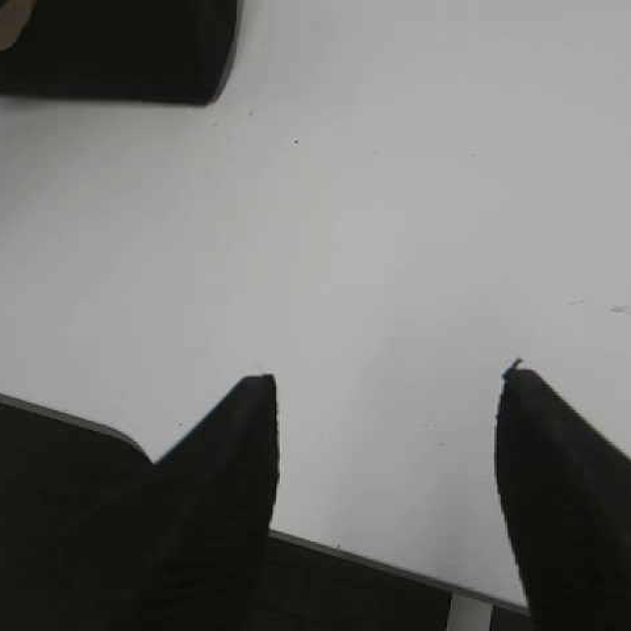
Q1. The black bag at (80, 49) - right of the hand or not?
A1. no

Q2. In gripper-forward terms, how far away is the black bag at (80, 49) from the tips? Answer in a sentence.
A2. Along the tool axis, the black bag at (80, 49) sits beyond the tool tip by 13.3 inches.

